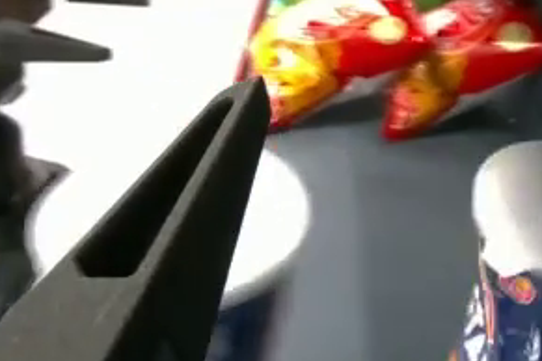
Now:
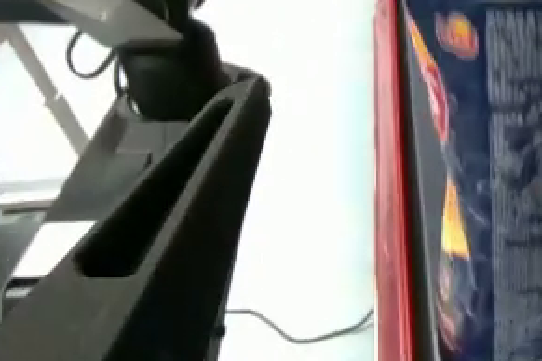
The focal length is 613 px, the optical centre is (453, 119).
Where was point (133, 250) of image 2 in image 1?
on the gripper
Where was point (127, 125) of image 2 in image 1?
out of view
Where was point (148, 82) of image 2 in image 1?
out of view
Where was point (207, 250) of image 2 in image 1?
on the gripper
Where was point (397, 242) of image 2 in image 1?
out of view
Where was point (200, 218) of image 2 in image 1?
on the gripper
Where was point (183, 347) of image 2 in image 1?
on the gripper
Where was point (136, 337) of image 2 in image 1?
on the gripper
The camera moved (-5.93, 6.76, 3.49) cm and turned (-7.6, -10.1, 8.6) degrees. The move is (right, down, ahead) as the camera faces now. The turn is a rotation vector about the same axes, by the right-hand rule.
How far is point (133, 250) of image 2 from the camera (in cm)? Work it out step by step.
Same point in image 1: it moves with the camera, so can't triangulate
Depth ≈ 9.0 cm
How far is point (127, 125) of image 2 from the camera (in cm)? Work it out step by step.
Same point in image 1: out of view, so can't triangulate
Depth ≈ 55.4 cm
